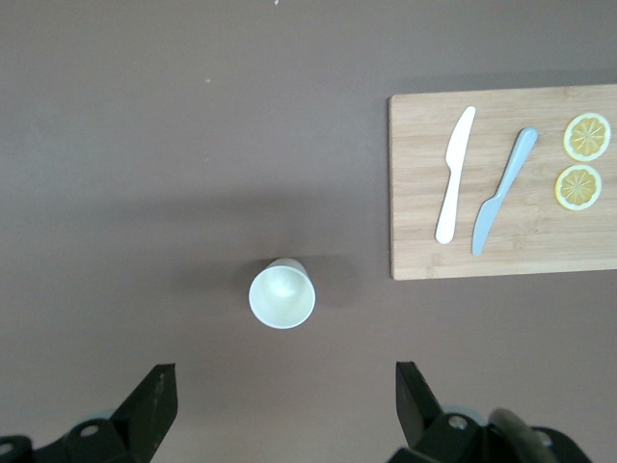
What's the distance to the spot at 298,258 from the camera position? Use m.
0.509 m
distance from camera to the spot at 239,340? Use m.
0.528 m
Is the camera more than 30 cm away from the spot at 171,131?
yep
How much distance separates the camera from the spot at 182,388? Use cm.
53.9 cm
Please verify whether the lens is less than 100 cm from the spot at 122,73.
yep
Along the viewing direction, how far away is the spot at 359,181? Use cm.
49.1 cm
